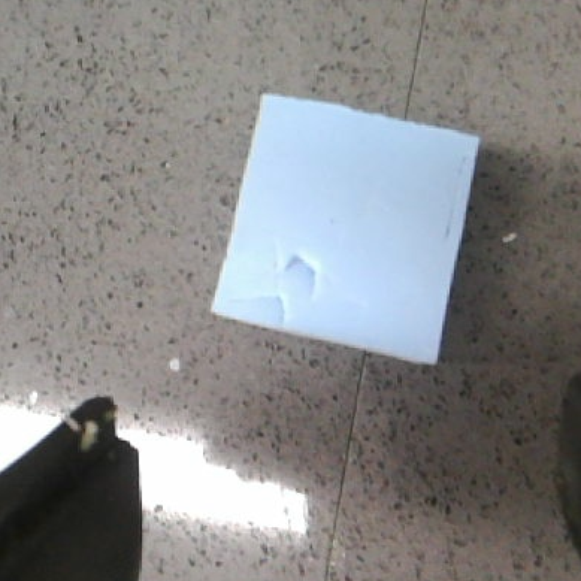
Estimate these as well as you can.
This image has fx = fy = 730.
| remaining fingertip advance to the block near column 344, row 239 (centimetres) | 8.4 |
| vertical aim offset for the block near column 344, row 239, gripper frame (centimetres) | 0.4 up |
